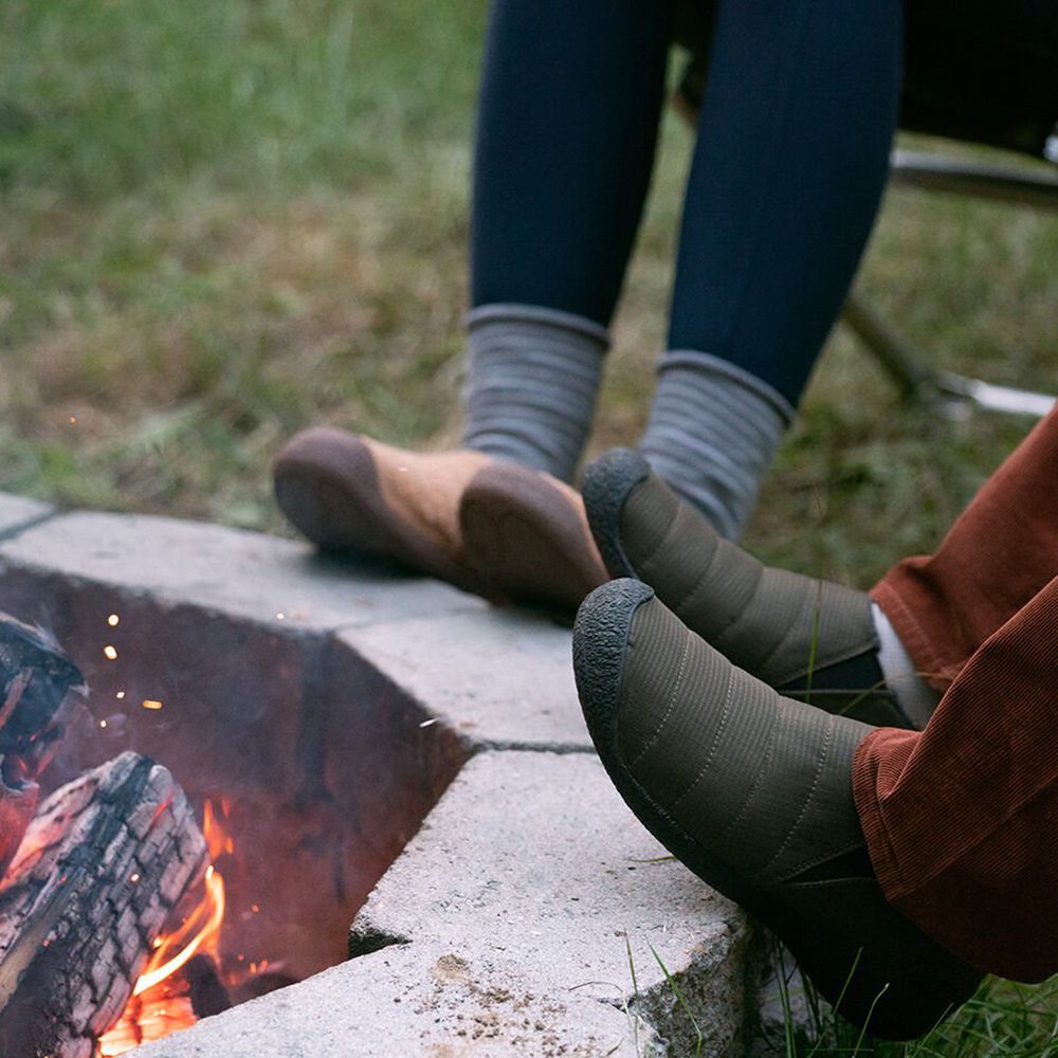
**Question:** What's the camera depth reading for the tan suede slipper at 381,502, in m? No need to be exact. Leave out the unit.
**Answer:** 1.5

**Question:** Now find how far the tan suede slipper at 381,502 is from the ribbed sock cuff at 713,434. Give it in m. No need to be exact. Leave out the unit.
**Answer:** 0.2

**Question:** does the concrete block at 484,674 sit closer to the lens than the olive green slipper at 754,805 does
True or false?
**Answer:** false

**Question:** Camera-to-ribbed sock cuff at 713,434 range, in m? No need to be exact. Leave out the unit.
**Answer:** 1.5

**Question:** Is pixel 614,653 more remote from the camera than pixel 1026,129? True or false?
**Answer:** false

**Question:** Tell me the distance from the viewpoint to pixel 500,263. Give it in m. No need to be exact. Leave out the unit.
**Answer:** 1.6

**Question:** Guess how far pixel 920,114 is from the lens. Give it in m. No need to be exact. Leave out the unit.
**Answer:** 1.8

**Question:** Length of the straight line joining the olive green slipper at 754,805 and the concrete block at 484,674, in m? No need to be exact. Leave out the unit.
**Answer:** 0.3

